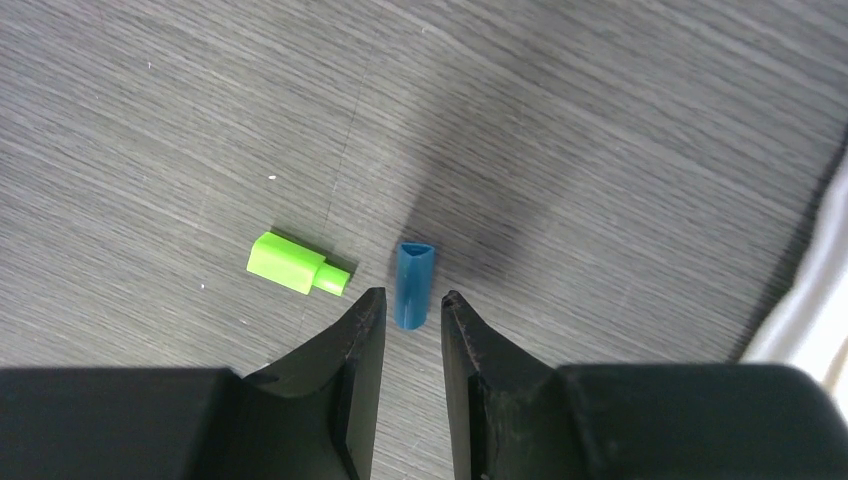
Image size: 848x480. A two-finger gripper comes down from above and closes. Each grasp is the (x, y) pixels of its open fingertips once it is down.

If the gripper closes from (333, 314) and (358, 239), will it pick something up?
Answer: Yes

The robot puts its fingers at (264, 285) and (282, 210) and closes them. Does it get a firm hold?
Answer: Yes

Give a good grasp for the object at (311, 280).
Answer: [[293, 300], [319, 222]]

